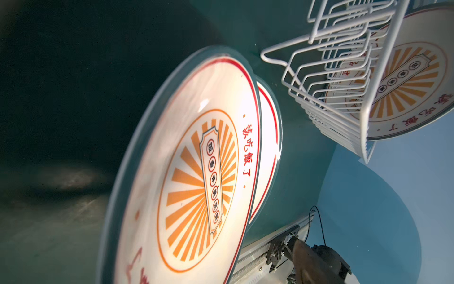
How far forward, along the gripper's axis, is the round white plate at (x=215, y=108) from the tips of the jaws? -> 0.072 metres.
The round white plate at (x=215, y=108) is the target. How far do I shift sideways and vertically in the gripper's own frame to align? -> Left 0.005 metres, up 0.063 metres.
